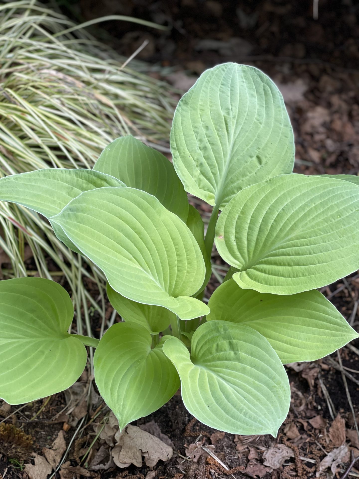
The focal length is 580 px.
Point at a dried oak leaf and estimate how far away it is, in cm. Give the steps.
Pixel: (138, 448)
Edge pixels: (115, 445), (173, 452)
Apparent size = √((173 - 115)² + (452 - 445)²) = 58 px
Real size ≈ 8.5 cm
Distance = focal length × real size / apparent size = 580 × 8.5 / 58 = 85.0 cm
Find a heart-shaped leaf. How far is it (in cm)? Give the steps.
Pixel: (137, 247)
Edge pixels: (75, 198), (208, 307)
Apparent size = √((208 - 75)² + (307 - 198)²) = 172 px
Real size ≈ 22.1 cm
Distance = focal length × real size / apparent size = 580 × 22.1 / 172 = 74.5 cm
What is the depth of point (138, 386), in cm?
76.9
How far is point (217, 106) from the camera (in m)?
0.871
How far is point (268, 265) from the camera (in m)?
0.801
